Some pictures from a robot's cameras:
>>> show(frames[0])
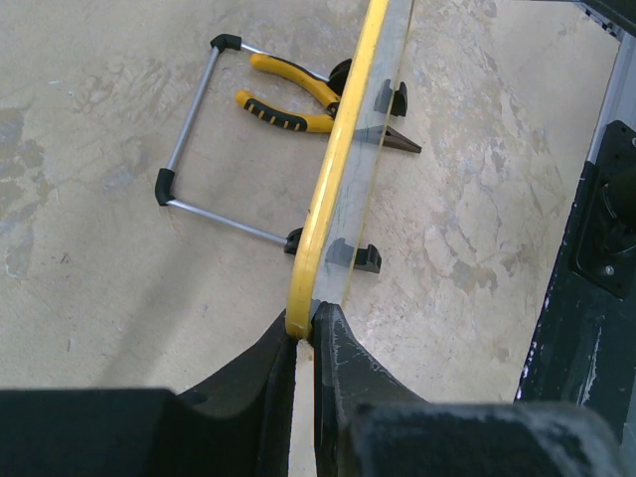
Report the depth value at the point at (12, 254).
That's 27.3 centimeters.
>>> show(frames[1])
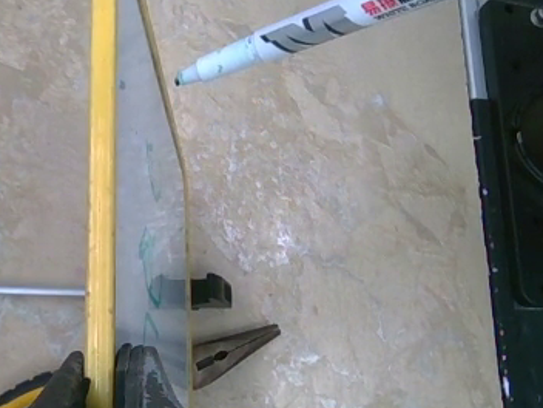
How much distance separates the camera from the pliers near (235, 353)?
About 34.5 centimeters.
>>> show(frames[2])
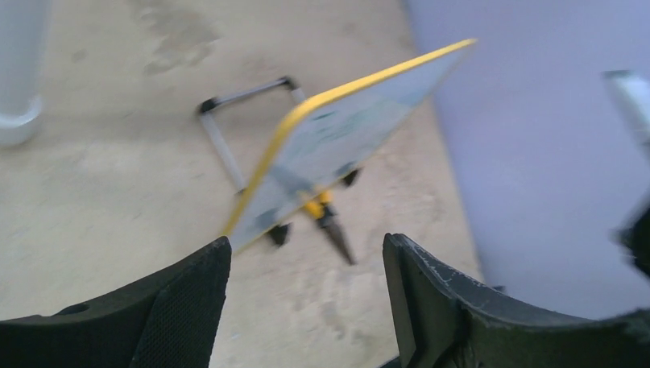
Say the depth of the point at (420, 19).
I'd estimate 83.0 centimeters.
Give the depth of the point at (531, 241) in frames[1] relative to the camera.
About 41.6 centimeters.
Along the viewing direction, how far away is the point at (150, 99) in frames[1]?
It's 19.8 centimeters away.
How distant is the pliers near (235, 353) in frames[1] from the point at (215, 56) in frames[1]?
18.7 centimeters or so.
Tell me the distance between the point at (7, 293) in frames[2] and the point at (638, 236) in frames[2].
They're about 40.1 centimeters apart.
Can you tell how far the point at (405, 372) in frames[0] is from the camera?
32.8 centimeters from the camera.
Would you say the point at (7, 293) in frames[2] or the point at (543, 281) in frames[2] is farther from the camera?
The point at (543, 281) in frames[2], it's more distant.
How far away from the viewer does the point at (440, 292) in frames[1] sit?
Roughly 40.0 centimeters.
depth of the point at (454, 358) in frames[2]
The point at (454, 358) in frames[2] sits about 6.9 centimeters away.
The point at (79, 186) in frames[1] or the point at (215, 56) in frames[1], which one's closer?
The point at (215, 56) in frames[1] is nearer the lens.
